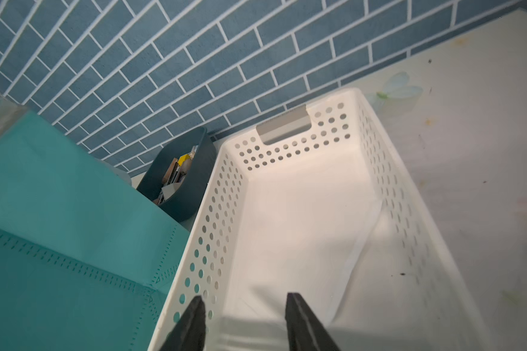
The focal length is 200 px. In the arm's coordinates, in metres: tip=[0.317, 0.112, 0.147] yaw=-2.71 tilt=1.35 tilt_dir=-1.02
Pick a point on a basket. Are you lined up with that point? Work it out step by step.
Basket: at (208, 249)
Where the gripper would land if it went straight down: below the picture
Gap right in the picture ≈ -0.096 m
Gap up in the picture ≈ 0.106 m
Picture right, in the arm's axes = (cos(yaw), sin(yaw)) = (cos(-2.71), sin(-2.71)) = (-0.908, -0.418)
Picture up, in the arm's axes = (-sin(yaw), cos(yaw)) = (0.418, -0.908)
Move = gap right * picture right + gap up * picture up = -0.096 * (-0.908, -0.418) + 0.106 * (0.418, -0.908) = (0.131, -0.056) m
New position = tip + move = (0.317, 0.112) + (0.131, -0.056) = (0.448, 0.056) m
Distance to move = sqrt(0.131^2 + (-0.056)^2) = 0.142 m
Lined up (within 0.02 m)? 0.142 >= 0.02, so no
